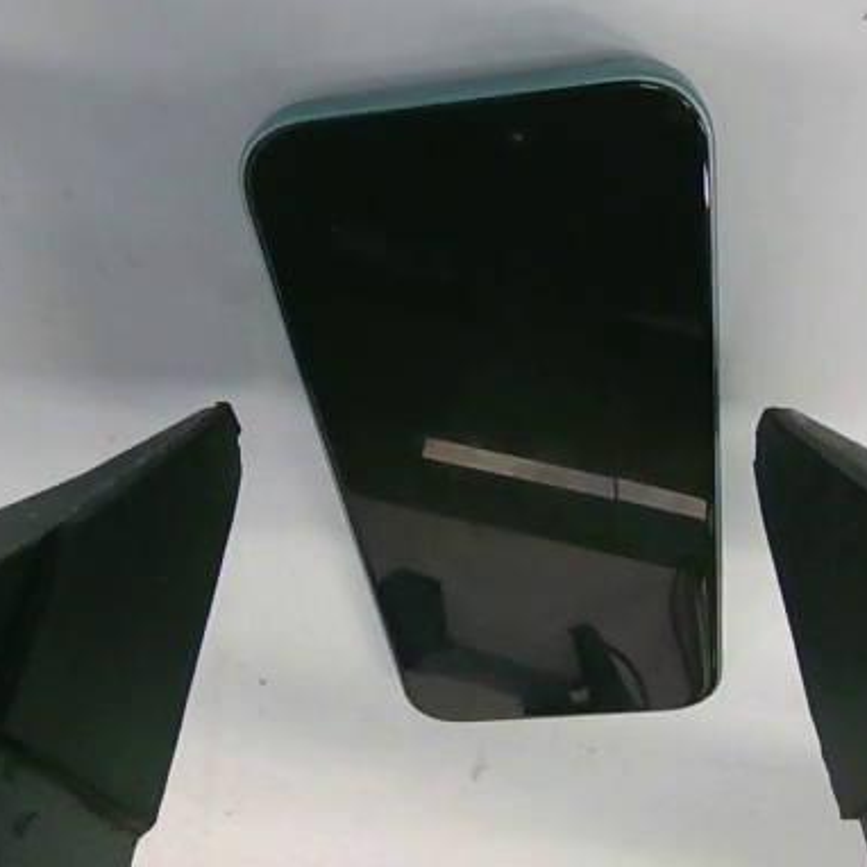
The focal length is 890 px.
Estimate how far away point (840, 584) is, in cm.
11.3
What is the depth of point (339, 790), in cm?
23.3
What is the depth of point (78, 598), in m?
0.094
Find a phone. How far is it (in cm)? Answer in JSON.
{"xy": [486, 248], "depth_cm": 13.9}
